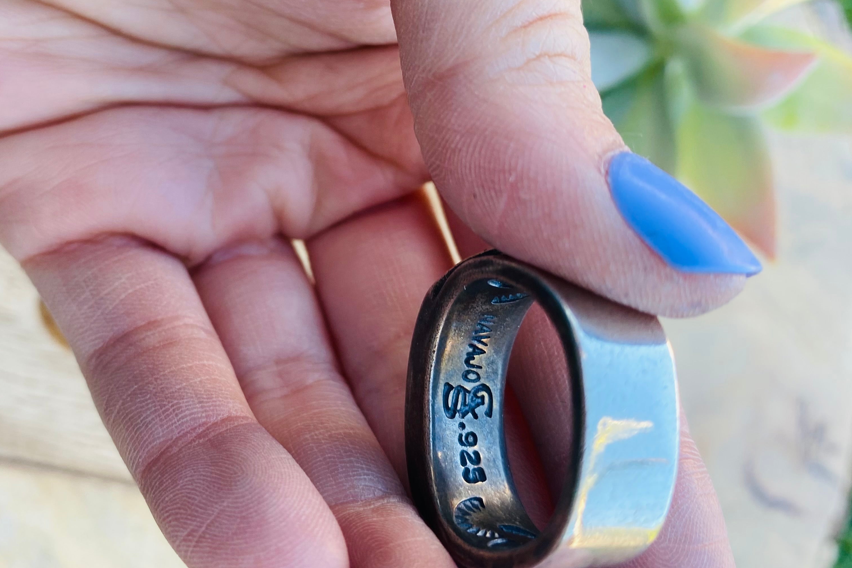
From the lens, the silver ring located at x=601, y=422 is about 12 centimeters away.
